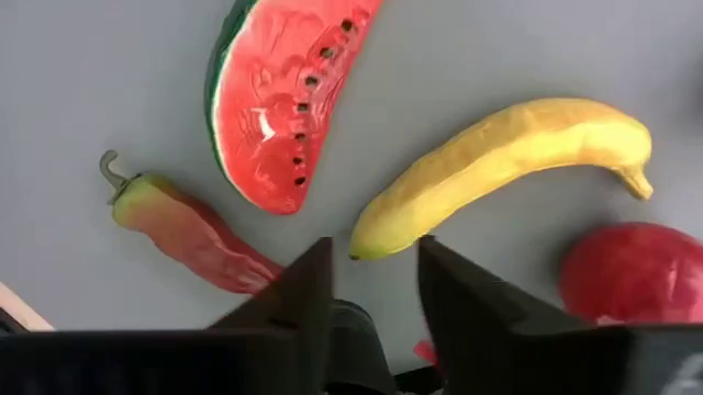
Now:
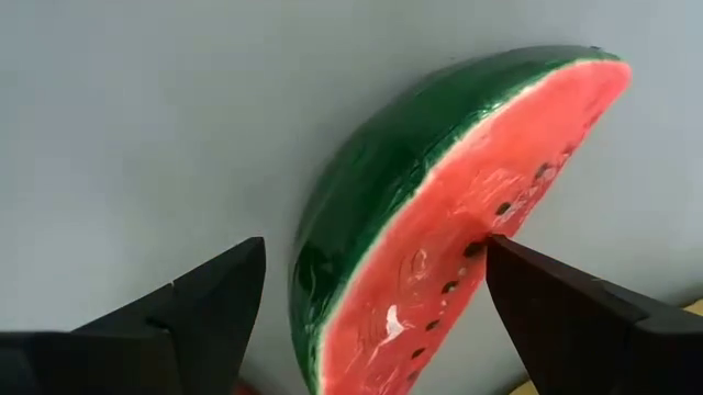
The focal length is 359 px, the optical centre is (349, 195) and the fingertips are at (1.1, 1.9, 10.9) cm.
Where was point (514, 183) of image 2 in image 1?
[327, 30]
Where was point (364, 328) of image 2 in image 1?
[242, 122]
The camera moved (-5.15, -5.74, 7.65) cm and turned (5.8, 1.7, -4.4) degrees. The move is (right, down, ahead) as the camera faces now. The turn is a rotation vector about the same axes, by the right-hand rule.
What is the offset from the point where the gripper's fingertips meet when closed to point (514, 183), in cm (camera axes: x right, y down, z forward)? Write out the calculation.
Match in image 1: (327, 30)
Lens distortion: small
Corrected for the turn = (327, 30) rotated by (-5.8, -1.7, 4.4) degrees = (328, 70)
Shift in x = 328 - 514 = -186 px
Pixels from centre = 328 - 349 = -21 px
Depth = (focal length · move right - pixels from centre · move ahead) / shift = (359 · (-5.15) - (-21) · 7.65) / (-186) = (-1848.85 - (-160.65)) / (-186) = -1688.2 / (-186) = 9.1 cm
Right of the camera = (x - centre x) · depth / focal length = (514 - 349) · 9.1 / 359 = 4.2 cm
Down from the camera = (y - centre y) · depth / focal length = (183 - 195) · 9.1 / 359 = -0.3 cm
From the fingertips = (right, down, depth) - fingertips = (4.2, -0.3, 9.1) - (1.1, 1.9, 10.9) = (3.1, -2.2, -1.8) cm
If I closed now, would that point be between the fingertips? no
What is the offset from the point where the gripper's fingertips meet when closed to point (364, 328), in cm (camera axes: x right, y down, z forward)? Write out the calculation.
Match in image 1: (242, 122)
Lens distortion: small
Corrected for the turn = (242, 122) rotated by (-5.8, -1.7, 4.4) degrees = (237, 150)
Shift in y = 150 - 328 = -178 px
Pixels from centre = 150 - 195 = -45 px
Depth = (focal length · move down - pixels from centre · move ahead) / shift = (359 · (-5.74) - (-45) · 7.65) / (-178) = (-2060.66 - (-344.25)) / (-178) = -1716.41 / (-178) = 9.6 cm
Right of the camera = (x - centre x) · depth / focal length = (364 - 349) · 9.6 / 359 = 0.4 cm
Down from the camera = (y - centre y) · depth / focal length = (328 - 195) · 9.6 / 359 = 3.6 cm
From the fingertips = (right, down, depth) - fingertips = (0.4, 3.6, 9.6) - (1.1, 1.9, 10.9) = (-0.7, 1.7, -1.3) cm
If I closed now, would that point be between the fingertips? maybe
